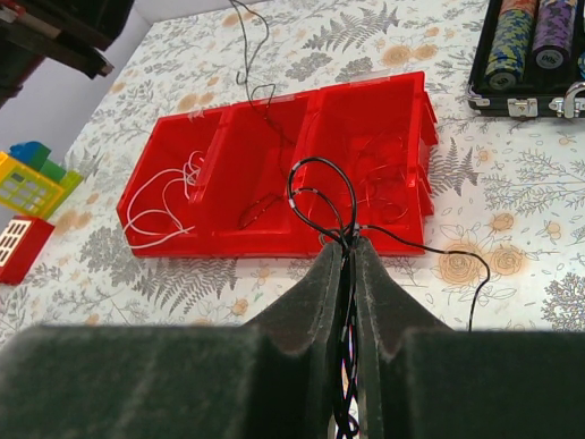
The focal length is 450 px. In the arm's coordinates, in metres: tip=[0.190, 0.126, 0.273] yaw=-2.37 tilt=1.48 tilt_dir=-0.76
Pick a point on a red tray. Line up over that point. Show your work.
Red tray: at (373, 127)
Going straight down, the gripper lands at: (475, 393)
Gap right in the picture: about -0.072 m
Gap up in the picture: about 0.288 m
Picture right, in the arm's axes = (cos(yaw), sin(yaw)) = (cos(-2.37), sin(-2.37)) = (-0.717, -0.697)
Picture up, in the arm's axes = (-sin(yaw), cos(yaw)) = (0.697, -0.717)
Move = gap right * picture right + gap up * picture up = -0.072 * (-0.717, -0.697) + 0.288 * (0.697, -0.717) = (0.252, -0.156) m
Goal = tip + move = (0.190, 0.126) + (0.252, -0.156) = (0.442, -0.030) m
Length of the move = sqrt(0.252^2 + (-0.156)^2) = 0.296 m
Lined up to begin with (within 0.02 m)? 0.296 >= 0.02, so no
